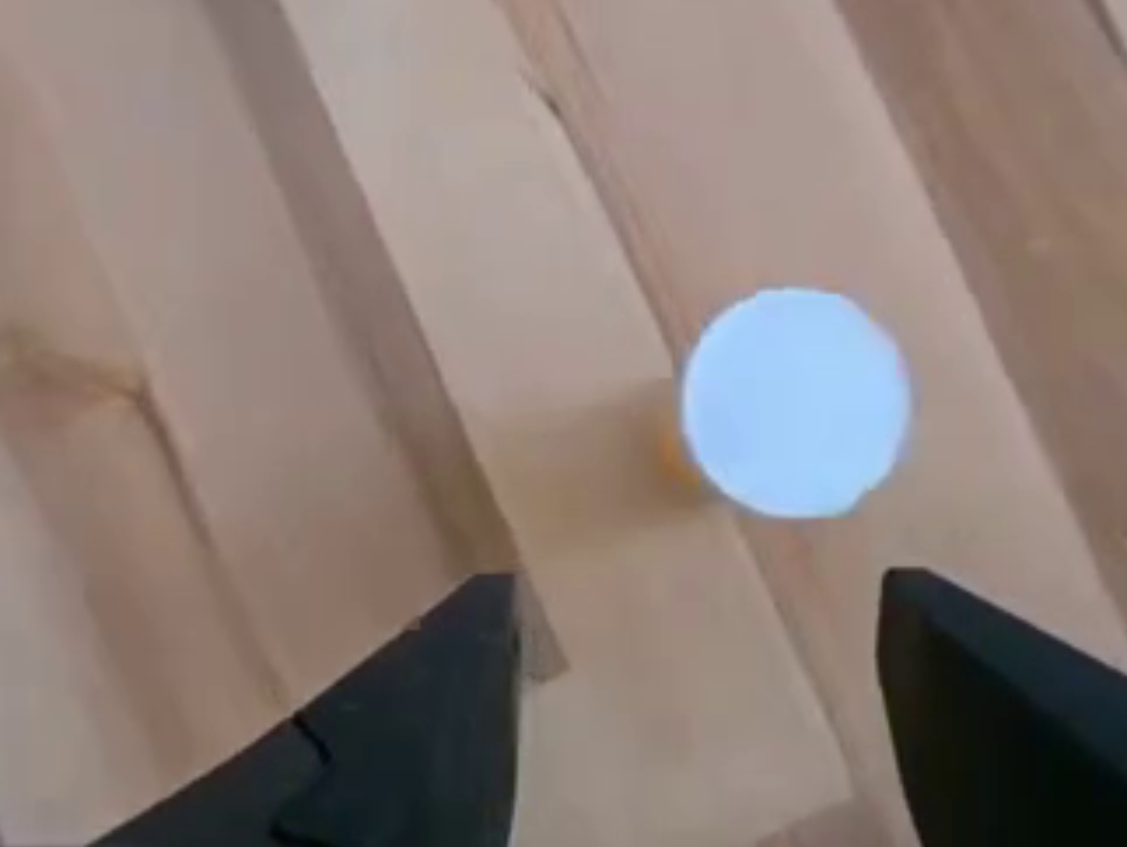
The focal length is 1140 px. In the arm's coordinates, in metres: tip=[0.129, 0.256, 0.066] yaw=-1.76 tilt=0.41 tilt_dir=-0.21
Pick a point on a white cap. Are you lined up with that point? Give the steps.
White cap: pixel (792, 372)
Where the gripper would land: (668, 555)
Gap right in the picture ≈ 0.011 m
Gap up in the picture ≈ 0.026 m
Picture right, in the arm's axes = (cos(yaw), sin(yaw)) = (cos(-1.76), sin(-1.76)) = (-0.188, -0.982)
Picture up, in the arm's axes = (-sin(yaw), cos(yaw)) = (0.982, -0.188)
Move = gap right · picture right + gap up · picture up = 0.011 · (-0.188, -0.982) + 0.026 · (0.982, -0.188) = (0.023, -0.016) m
New position = tip + move = (0.129, 0.256) + (0.023, -0.016) = (0.152, 0.240) m
Length of the move = √(0.023² + (-0.016)²) = 0.028 m
Lined up (within 0.02 m)? 0.028 ≥ 0.02, so no
